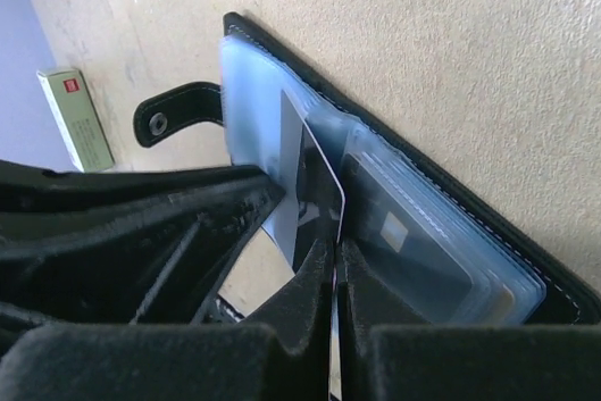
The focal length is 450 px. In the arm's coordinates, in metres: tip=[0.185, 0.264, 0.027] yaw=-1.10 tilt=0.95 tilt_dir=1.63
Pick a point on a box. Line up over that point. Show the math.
Box: pixel (63, 84)
Where the gripper would land: (373, 228)
Gap right in the picture ≈ -0.438 m
Gap up in the picture ≈ -0.047 m (as if seen from straight overhead; perspective puts the point's pixel above the landing spot)
Picture right, in the arm's axes = (cos(yaw), sin(yaw)) = (cos(-1.10), sin(-1.10)) = (0.454, -0.891)
Picture up, in the arm's axes = (-sin(yaw), cos(yaw)) = (0.891, 0.454)
Move = gap right * picture right + gap up * picture up = -0.438 * (0.454, -0.891) + (-0.047) * (0.891, 0.454) = (-0.241, 0.369) m
Goal = tip + move = (0.185, 0.264) + (-0.241, 0.369) = (-0.056, 0.633) m
Length of the move = sqrt((-0.241)^2 + 0.369^2) = 0.441 m
Lined up before the move (within 0.02 m)? 0.441 >= 0.02, so no
